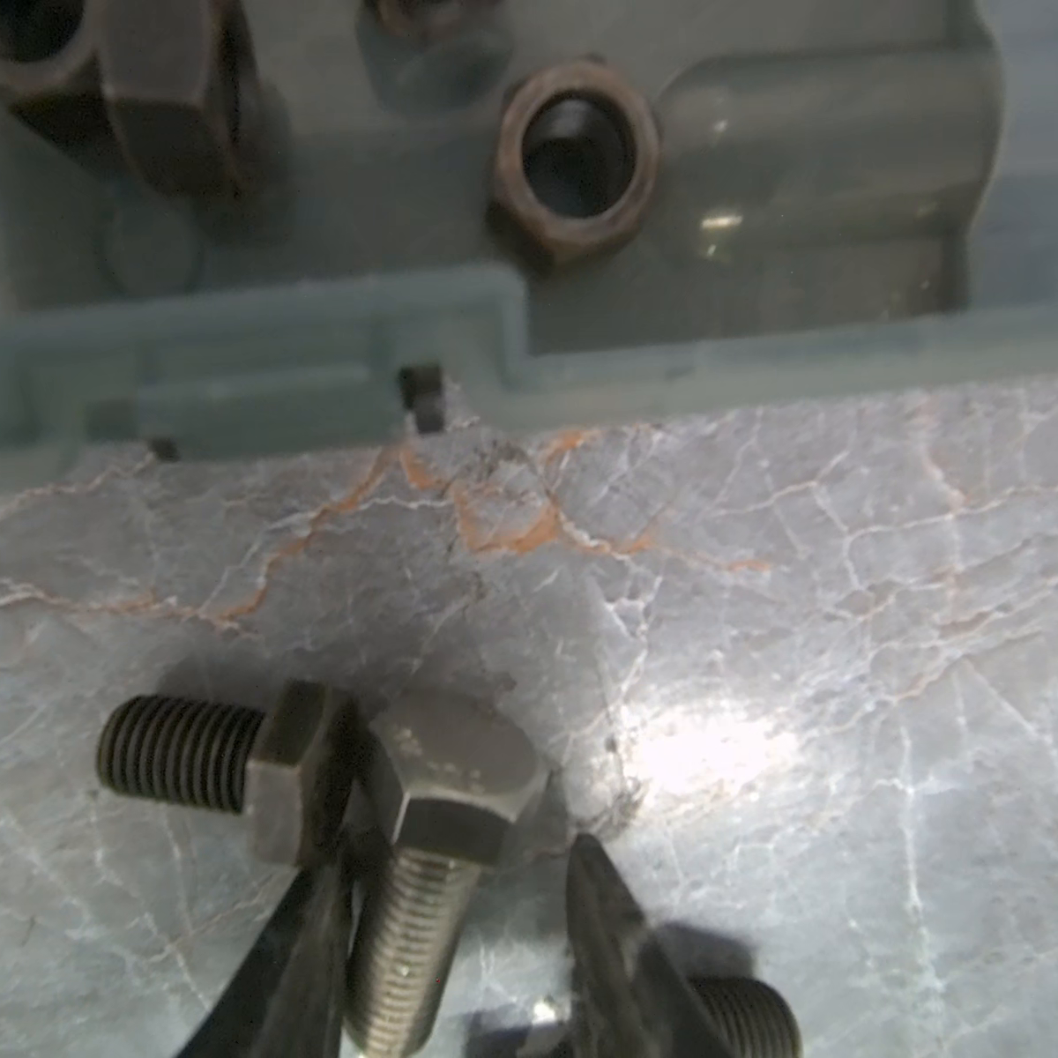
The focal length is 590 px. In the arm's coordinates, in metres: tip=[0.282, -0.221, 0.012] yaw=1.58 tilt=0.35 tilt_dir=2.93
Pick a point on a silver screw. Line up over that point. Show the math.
Silver screw: pixel (458, 773)
Going straight down, the gripper lands at: (453, 857)
Gap right in the image ≈ -0.001 m
Gap up in the image ≈ 0.023 m
Image right, in the arm's axes = (cos(yaw), sin(yaw)) = (cos(1.58), sin(1.58)) = (-0.009, 1.000)
Image up, in the arm's axes = (-sin(yaw), cos(yaw)) = (-1.000, -0.009)
Move = gap right × image right + gap up × image up = -0.001 × (-0.009, 1.000) + 0.023 × (-1.000, -0.009) = (-0.023, -0.001) m
New position = tip + move = (0.282, -0.221) + (-0.023, -0.001) = (0.259, -0.222) m
Distance to move = √((-0.023)² + (-0.001)²) = 0.023 m
Already lined up (within 0.02 m)? 0.023 ≥ 0.02, so no
